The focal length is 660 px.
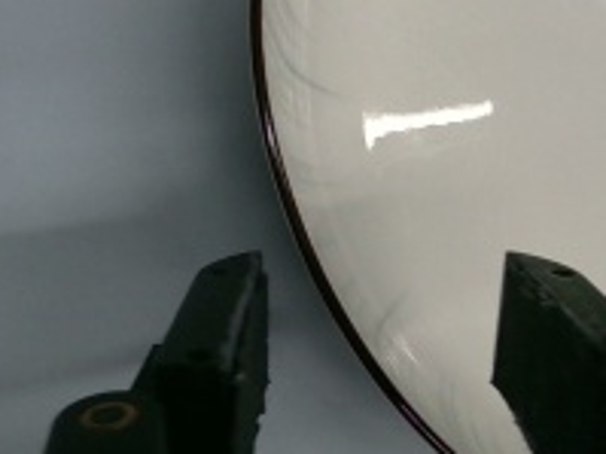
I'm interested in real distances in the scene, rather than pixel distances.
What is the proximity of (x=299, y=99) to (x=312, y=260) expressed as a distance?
0.128 ft

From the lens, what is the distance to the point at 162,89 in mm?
133

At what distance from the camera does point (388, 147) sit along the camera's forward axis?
14.3 centimetres

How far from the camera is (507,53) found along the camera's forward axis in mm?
166

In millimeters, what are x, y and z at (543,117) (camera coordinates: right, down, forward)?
(61, -28, 167)

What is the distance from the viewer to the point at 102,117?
0.416 ft

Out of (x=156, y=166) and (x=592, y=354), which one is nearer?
(x=592, y=354)

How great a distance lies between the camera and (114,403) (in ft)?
0.22

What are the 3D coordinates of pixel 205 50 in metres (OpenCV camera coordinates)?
(-0.020, -0.036, 0.138)

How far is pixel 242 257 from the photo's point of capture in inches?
3.85

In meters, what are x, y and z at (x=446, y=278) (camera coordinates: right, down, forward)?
(0.031, 0.011, 0.142)

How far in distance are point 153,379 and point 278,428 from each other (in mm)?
64

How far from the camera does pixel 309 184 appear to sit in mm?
126

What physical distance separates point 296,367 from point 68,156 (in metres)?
0.06

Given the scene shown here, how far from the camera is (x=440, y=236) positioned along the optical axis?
0.474 feet

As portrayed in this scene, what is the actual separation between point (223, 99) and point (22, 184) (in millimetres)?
43

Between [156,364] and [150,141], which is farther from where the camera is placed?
[150,141]

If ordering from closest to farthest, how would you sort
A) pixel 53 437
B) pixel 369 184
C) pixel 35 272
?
pixel 53 437
pixel 35 272
pixel 369 184

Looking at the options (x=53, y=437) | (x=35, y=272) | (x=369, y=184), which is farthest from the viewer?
(x=369, y=184)

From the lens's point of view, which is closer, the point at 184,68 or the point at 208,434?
the point at 208,434

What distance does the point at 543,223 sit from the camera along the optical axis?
6.22 inches

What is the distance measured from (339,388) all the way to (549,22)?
112 millimetres

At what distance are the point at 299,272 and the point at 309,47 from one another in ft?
0.15
